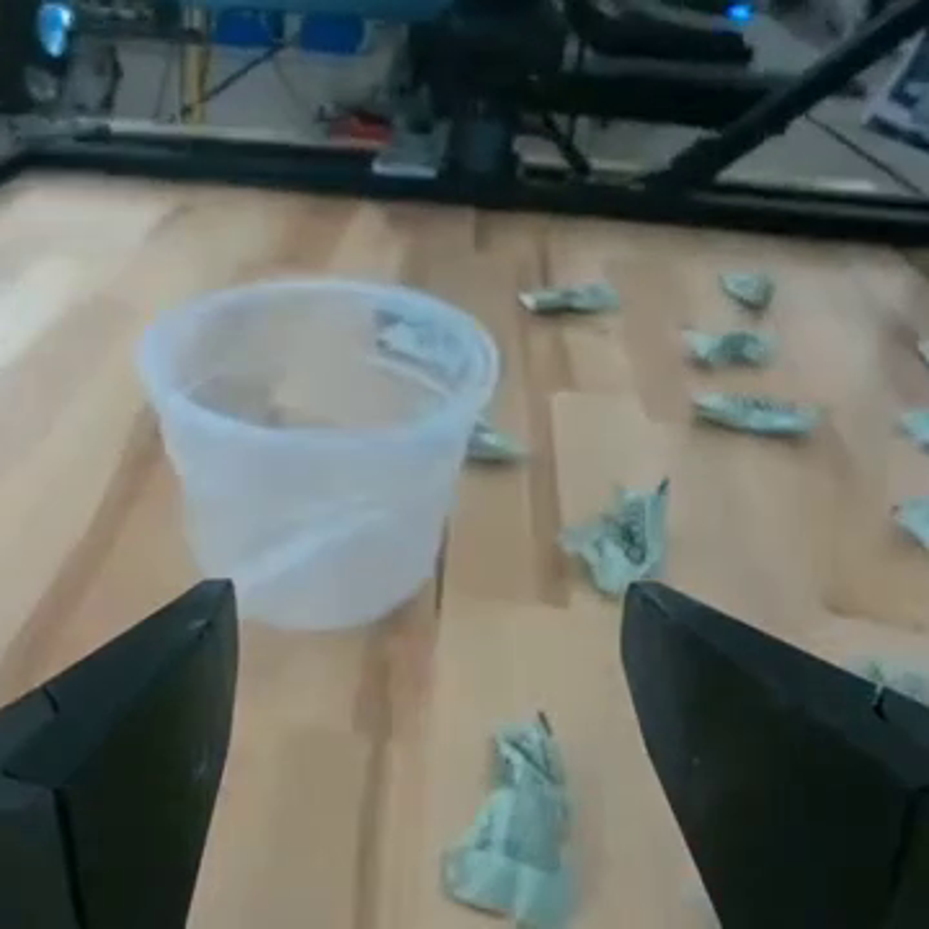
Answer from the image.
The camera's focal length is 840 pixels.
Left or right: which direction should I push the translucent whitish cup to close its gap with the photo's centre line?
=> right
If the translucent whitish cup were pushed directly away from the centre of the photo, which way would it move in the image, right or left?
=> left
